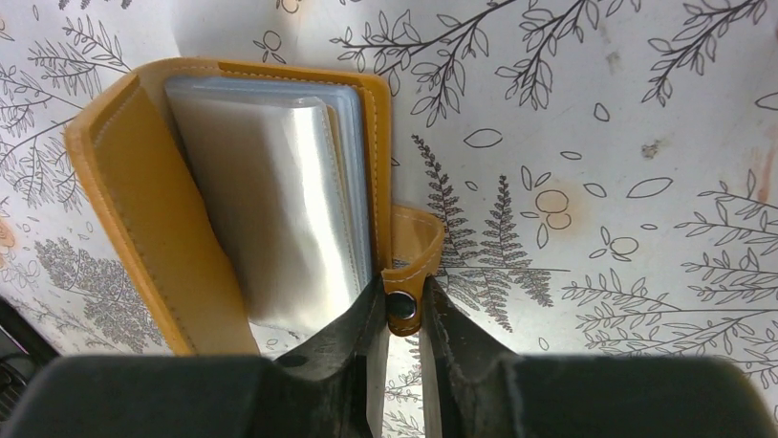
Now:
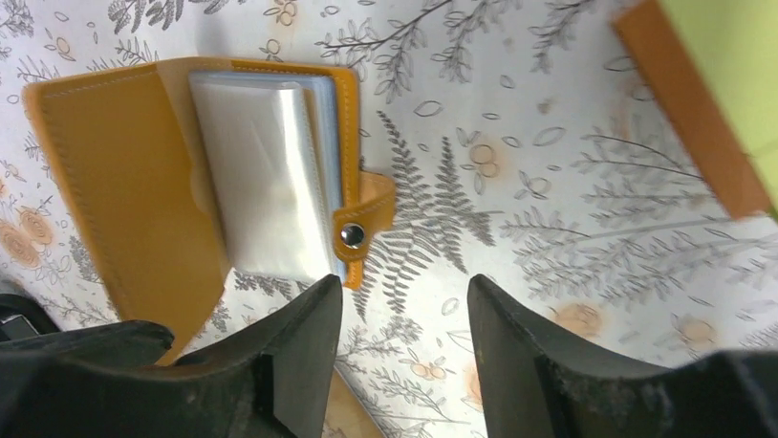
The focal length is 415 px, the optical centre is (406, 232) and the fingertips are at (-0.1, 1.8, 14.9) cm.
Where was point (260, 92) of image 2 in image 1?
[267, 111]
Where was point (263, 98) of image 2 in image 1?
[272, 119]
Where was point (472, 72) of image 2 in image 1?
[553, 95]
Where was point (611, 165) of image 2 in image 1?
[733, 232]
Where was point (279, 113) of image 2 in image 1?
[294, 139]
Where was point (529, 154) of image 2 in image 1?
[617, 207]
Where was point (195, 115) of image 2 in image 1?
[177, 130]
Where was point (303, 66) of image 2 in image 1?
[316, 72]
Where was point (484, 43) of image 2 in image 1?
[576, 57]
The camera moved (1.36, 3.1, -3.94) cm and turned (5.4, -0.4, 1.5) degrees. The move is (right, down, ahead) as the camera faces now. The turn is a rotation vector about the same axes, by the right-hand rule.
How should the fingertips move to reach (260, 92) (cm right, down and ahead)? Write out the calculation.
In image 1: (267, 111)
Lens distortion: small
Corrected for the turn = (267, 111) rotated by (-5.4, 0.4, -1.5) degrees = (271, 156)
Shift in y = 156 - 92 = 64 px
Pixels from centre = 156 - 232 = -76 px
Depth = (focal length × move down - pixels from centre × move ahead) / shift = (415 × 3.1 - (-76) × (-3.94)) / 64 = (1286.5 - 299.44) / 64 = 987.06 / 64 = 15.4 cm
Right of the camera = (x - centre x) × depth / focal length = (260 - 406) × 15.4 / 415 = -5.4 cm
Down from the camera = (y - centre y) × depth / focal length = (92 - 232) × 15.4 / 415 = -5.2 cm
From the fingertips = (right, down, depth) - fingertips = (-5.4, -5.2, 15.4) - (-0.1, 1.8, 14.9) = (-5.3, -7.0, 0.5) cm
Would closing now pinch that exact spot? no
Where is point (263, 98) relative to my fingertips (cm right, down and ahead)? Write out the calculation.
In image 1: (272, 119)
Lens distortion: small
Corrected for the turn = (272, 119) rotated by (-5.4, 0.4, -1.5) degrees = (276, 164)
Shift in y = 164 - 98 = 66 px
Pixels from centre = 164 - 232 = -68 px
Depth = (focal length × move down - pixels from centre × move ahead) / shift = (415 × 3.1 - (-68) × (-3.94)) / 66 = (1286.5 - 267.92) / 66 = 1018.58 / 66 = 15.4 cm
Right of the camera = (x - centre x) × depth / focal length = (263 - 406) × 15.4 / 415 = -5.3 cm
Down from the camera = (y - centre y) × depth / focal length = (98 - 232) × 15.4 / 415 = -5.0 cm
From the fingertips = (right, down, depth) - fingertips = (-5.3, -5.0, 15.4) - (-0.1, 1.8, 14.9) = (-5.2, -6.8, 0.5) cm
Would closing now pinch that exact spot? no
